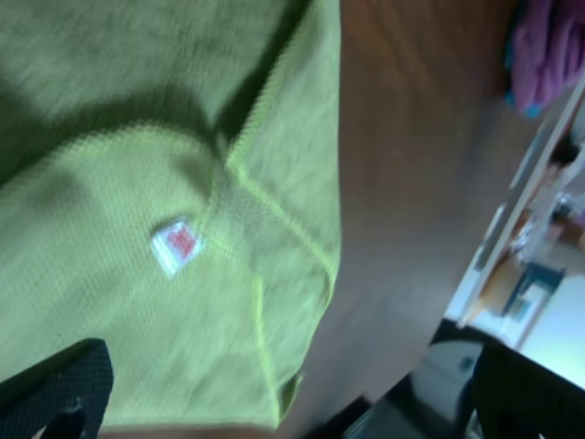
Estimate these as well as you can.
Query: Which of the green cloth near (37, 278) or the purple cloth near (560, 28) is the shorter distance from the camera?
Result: the green cloth
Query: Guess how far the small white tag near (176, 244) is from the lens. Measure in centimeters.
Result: 15.7cm
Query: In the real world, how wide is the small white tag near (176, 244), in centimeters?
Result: 1.8cm
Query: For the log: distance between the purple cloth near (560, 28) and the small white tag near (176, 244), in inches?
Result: 16.2in
